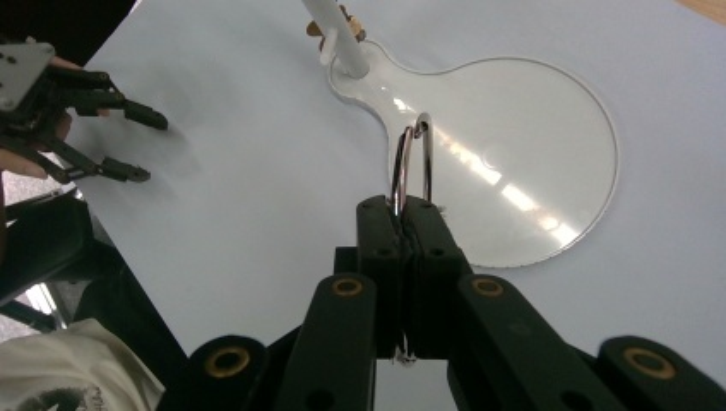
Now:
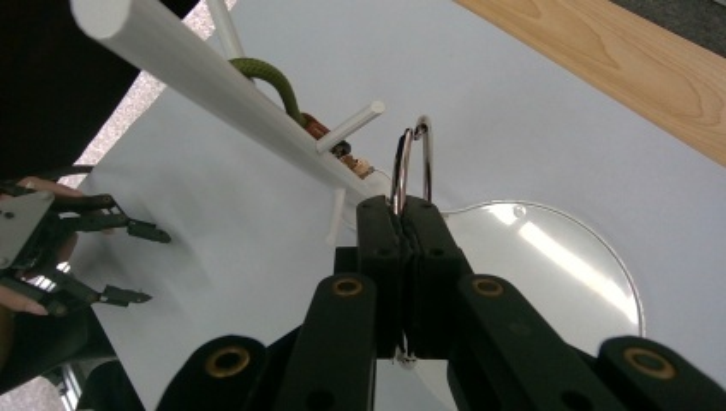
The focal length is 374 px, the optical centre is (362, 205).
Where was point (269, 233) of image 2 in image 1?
[264, 117]
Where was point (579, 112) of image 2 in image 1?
out of view
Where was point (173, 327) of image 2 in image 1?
[168, 214]
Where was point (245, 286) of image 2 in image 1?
[240, 169]
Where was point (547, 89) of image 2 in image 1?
out of view
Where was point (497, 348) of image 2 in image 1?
on the gripper
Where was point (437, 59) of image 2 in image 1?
out of view
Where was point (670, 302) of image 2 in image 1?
[649, 147]
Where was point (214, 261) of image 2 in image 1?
[209, 147]
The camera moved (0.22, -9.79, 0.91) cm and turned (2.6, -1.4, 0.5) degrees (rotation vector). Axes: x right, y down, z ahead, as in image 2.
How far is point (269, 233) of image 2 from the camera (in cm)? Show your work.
In image 1: (264, 117)
Lens distortion: small
With the camera's turn undone = (264, 117) rotated by (-2.6, 1.4, -0.5) degrees = (274, 136)
Parallax in y = 136 - 233 = -97 px
Pixels from centre = 136 - 205 = -69 px
Depth = (focal length * move down - pixels from centre * move ahead) / parallax = (374 * (-9.79) - (-69) * 0.91) / (-97) = (-3661.46 - (-62.79)) / (-97) = -3598.67 / (-97) = 37.1 cm
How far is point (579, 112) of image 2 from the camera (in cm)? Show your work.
In image 1: out of view, so can't triangulate
Depth ≈ 29.8 cm
